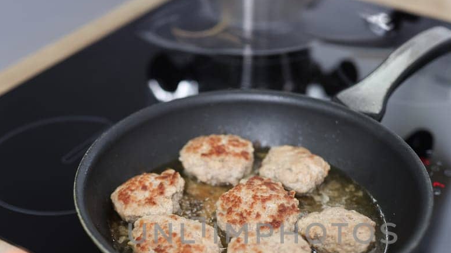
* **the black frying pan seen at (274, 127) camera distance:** 775 mm
